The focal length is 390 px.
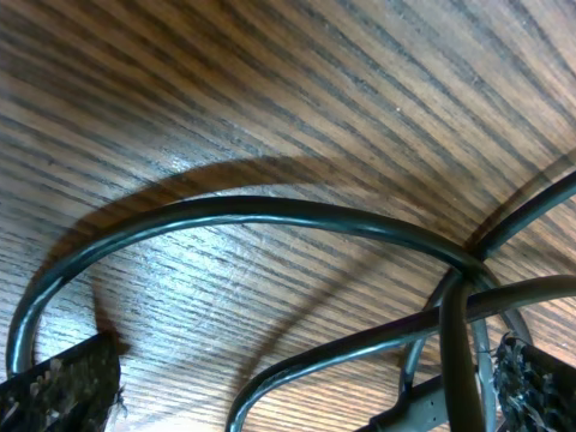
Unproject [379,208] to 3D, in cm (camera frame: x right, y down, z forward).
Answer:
(1.9, -0.2, 8.1)

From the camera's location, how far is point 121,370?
0.104 m

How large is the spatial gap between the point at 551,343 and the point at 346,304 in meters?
0.072

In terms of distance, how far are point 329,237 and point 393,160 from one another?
2.1cm

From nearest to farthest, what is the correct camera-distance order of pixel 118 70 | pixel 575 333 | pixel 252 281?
pixel 118 70 < pixel 252 281 < pixel 575 333

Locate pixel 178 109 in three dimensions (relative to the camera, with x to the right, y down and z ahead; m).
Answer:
(-0.018, -0.018, 0.066)

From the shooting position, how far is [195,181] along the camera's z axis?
0.241 feet

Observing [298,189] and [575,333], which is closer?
[298,189]

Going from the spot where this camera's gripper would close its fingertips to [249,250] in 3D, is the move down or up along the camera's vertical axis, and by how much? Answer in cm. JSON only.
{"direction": "up", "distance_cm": 2.7}

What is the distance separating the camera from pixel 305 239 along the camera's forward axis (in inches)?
3.30

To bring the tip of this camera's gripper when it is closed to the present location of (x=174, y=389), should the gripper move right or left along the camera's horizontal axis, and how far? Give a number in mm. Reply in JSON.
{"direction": "left", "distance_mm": 36}

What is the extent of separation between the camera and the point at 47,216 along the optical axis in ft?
0.248

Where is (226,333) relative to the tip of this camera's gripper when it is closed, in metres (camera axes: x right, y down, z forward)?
(-0.020, -0.004, 0.004)

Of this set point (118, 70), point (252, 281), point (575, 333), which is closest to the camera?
point (118, 70)

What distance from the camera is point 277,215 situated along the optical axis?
0.248 feet

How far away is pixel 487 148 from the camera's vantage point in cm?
7.4

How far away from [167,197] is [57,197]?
0.020m

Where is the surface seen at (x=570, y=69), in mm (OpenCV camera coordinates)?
(51, -26, 66)

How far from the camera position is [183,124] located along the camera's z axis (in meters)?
0.067

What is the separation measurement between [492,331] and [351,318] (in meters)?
0.044

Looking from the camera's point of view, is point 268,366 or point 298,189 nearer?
point 298,189

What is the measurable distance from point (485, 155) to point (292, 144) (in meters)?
0.039

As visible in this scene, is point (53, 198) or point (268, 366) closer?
point (53, 198)

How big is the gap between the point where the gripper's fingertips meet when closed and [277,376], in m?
0.016

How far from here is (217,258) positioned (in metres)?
0.085

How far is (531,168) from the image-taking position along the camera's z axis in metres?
0.078

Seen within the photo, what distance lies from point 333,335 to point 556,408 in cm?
5.1
